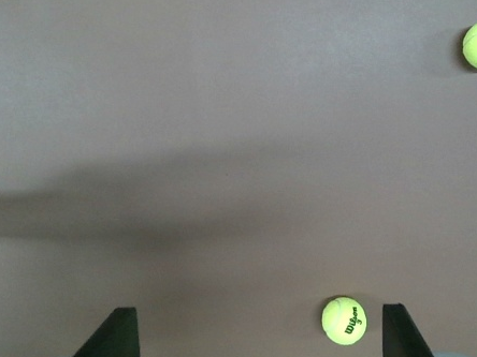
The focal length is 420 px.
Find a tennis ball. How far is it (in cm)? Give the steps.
Pixel: (344, 321)
Endpoints: (344, 296), (344, 345)
Size in the image = 345 - 296 = 49 px
Actual size ~ 7.1 cm
Depth = focal length * actual size / size in the image = 420 * 7.1 / 49 = 60.9 cm
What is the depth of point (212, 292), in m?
0.677
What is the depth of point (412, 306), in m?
0.677
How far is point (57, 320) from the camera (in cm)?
69.1
